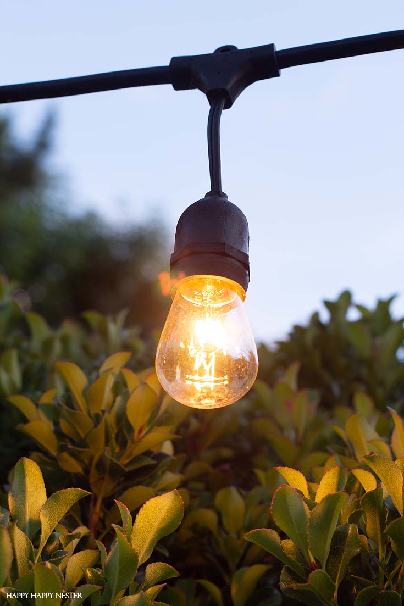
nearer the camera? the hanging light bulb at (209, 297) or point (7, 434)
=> The hanging light bulb at (209, 297).
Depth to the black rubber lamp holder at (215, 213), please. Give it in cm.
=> 35.5 cm.
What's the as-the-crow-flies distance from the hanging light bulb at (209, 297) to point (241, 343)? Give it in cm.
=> 2.6 cm.
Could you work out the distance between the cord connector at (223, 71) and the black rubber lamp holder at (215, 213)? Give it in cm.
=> 7.5 cm.
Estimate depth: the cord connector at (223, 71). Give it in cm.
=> 38.4 cm.
